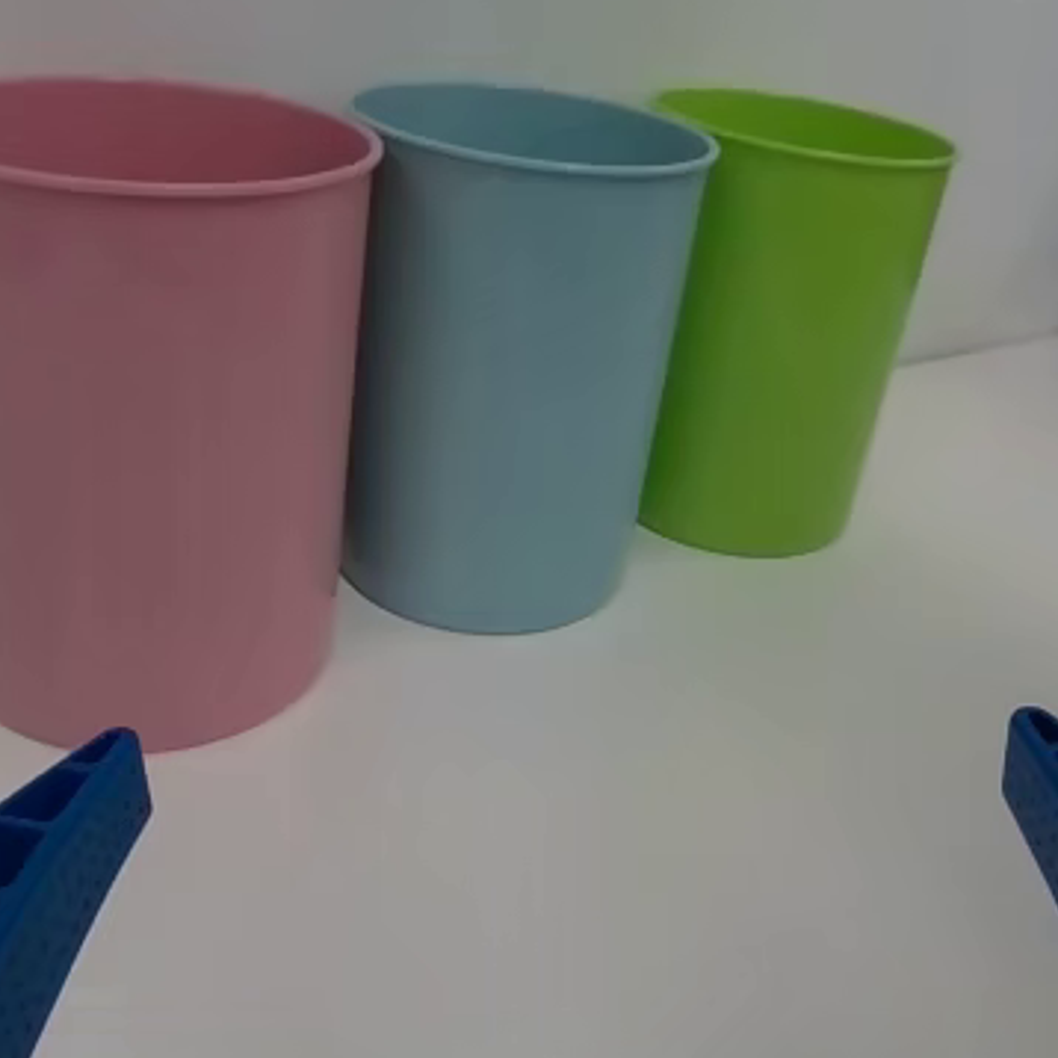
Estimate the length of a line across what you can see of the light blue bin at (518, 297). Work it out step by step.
True span ≈ 27.1 cm
Opposite edges: (523, 629), (537, 91)
Span in pixels = √((537 − 523)² + (629 − 91)²) = 538 px
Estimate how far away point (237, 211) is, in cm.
37.0
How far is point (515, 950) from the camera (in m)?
0.38
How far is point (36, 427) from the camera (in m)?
0.38
